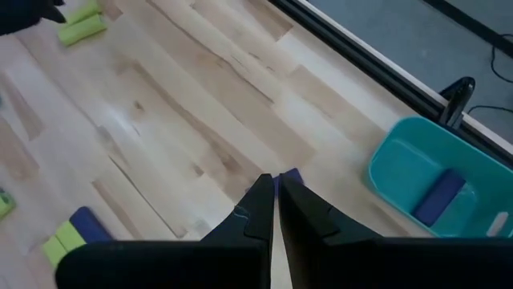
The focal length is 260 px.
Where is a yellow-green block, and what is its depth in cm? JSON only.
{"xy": [70, 238], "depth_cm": 35.3}
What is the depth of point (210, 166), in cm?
37.6
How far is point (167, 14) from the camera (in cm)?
45.2
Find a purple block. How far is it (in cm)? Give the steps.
Pixel: (446, 188)
Edge pixels: (420, 220), (457, 173)
Apparent span = √((457 - 420)² + (220 - 173)²) = 60 px
Real span ≈ 7.8 cm
Depth = focal length · real span / apparent span = 260 · 7.8 / 60 = 33.8 cm
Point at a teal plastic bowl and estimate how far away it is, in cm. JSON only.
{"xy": [421, 151], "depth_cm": 34.7}
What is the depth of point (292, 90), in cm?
39.5
